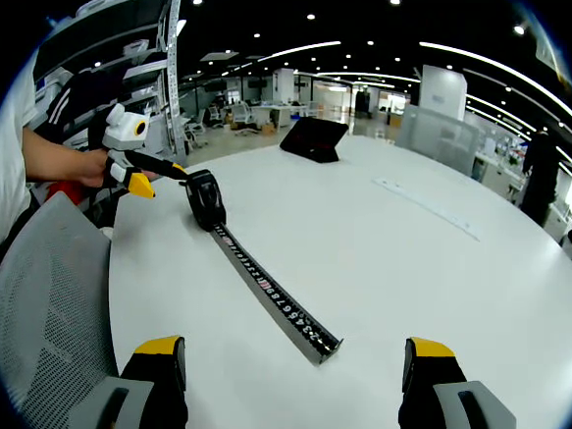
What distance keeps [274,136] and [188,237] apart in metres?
4.169

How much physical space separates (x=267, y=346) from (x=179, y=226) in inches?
10.25

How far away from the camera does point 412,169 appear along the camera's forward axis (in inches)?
22.32

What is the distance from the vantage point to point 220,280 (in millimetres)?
229

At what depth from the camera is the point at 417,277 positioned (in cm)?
22.1

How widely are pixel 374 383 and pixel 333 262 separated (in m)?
0.153

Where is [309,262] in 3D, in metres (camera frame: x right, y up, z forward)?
(0.029, -0.059, 0.251)

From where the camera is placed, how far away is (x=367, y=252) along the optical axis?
0.863 feet

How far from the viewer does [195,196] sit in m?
0.305

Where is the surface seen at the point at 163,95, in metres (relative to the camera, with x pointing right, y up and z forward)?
(-0.920, 0.919, 1.179)

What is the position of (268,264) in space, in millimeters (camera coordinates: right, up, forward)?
(-22, -61, 250)

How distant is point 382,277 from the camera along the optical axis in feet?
0.739

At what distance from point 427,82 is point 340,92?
8.487 ft

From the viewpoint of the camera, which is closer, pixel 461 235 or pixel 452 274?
pixel 452 274

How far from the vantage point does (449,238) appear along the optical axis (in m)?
0.285

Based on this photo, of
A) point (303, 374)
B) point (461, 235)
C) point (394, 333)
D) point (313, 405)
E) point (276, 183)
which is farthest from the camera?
point (276, 183)

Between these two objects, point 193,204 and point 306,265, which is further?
point 193,204

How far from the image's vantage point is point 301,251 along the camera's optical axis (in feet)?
0.882

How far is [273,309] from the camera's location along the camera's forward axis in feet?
0.614

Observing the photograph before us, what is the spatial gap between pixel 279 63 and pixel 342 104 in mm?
2278

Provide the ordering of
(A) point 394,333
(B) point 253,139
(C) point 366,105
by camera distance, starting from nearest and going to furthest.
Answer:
1. (A) point 394,333
2. (B) point 253,139
3. (C) point 366,105

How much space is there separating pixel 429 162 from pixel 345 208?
1.969 ft

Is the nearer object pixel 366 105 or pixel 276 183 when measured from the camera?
pixel 276 183
